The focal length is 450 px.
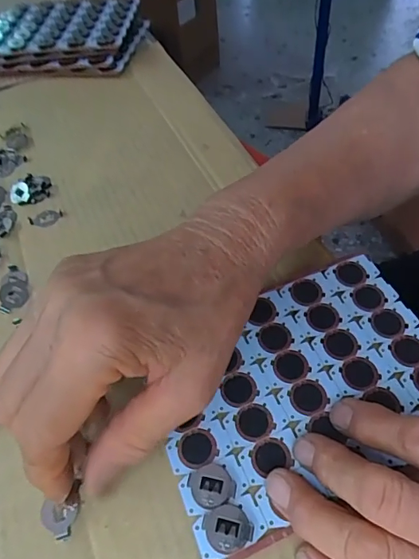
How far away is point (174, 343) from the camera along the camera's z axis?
6.94 inches

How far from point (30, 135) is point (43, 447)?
0.29 m

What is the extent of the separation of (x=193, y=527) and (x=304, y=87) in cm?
195.6

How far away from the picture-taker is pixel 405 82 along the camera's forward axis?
11.01 inches

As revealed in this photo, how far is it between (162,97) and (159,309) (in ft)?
0.95

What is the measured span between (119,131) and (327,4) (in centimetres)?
111.9

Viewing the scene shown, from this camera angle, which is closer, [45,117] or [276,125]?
[45,117]

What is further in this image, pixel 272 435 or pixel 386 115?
pixel 386 115

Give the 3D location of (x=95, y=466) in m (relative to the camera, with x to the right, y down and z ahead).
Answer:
(-0.047, 0.077, 0.191)

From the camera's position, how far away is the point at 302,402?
0.23m

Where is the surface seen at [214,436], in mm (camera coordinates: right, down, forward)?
(3, 76, 222)

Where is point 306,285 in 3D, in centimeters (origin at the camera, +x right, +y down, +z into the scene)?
(5.7, 0.3, 26.5)

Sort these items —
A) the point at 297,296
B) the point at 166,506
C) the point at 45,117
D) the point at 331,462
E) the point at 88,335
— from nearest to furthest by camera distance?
the point at 88,335 → the point at 331,462 → the point at 166,506 → the point at 297,296 → the point at 45,117

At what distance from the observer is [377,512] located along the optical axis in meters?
0.16

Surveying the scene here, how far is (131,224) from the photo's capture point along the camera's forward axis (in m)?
0.32

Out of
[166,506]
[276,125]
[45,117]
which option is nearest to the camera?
[166,506]

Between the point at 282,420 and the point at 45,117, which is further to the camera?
the point at 45,117

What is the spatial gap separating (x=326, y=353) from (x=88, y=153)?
24.9cm

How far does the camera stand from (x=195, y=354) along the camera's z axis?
0.18m

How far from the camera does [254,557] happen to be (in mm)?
194

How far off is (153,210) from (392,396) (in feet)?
0.64

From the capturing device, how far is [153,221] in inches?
12.39

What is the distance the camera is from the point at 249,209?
211mm
